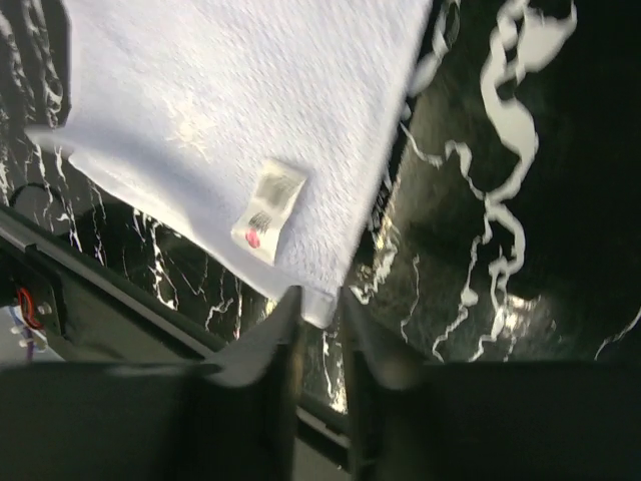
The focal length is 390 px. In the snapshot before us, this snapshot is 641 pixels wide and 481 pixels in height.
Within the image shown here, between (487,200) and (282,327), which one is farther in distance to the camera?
(487,200)

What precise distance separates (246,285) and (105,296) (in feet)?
0.619

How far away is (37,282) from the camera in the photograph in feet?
1.310

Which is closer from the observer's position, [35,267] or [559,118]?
[559,118]

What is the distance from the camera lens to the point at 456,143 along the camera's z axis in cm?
15.2

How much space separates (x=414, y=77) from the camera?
0.154 m

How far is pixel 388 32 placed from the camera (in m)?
0.153

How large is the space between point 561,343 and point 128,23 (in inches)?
10.90

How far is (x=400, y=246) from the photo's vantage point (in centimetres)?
17.8

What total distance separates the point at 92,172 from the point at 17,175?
17.2 centimetres

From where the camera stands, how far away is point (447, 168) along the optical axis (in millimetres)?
157

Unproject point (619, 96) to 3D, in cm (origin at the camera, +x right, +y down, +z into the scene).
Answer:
(9.3, -4.6, 12.2)

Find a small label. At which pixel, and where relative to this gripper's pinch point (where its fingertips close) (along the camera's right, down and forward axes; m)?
[268,205], offset (-0.027, -0.040, 0.057)

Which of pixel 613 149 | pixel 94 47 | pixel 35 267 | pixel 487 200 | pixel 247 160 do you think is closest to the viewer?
pixel 613 149

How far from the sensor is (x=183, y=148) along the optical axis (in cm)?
23.3

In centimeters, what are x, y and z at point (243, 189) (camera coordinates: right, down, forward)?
(-4.4, -3.0, 21.6)

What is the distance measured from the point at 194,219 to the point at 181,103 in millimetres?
67

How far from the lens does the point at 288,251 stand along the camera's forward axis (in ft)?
0.691
